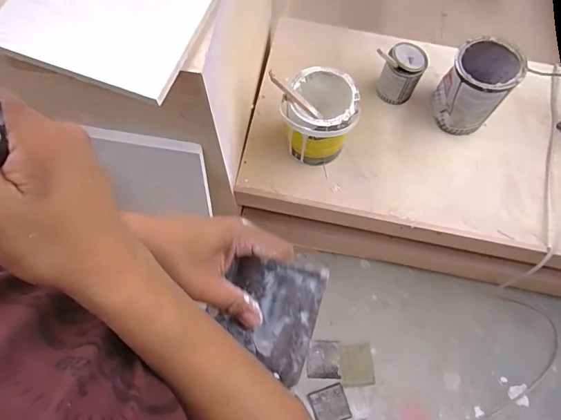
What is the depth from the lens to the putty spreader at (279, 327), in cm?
34.2
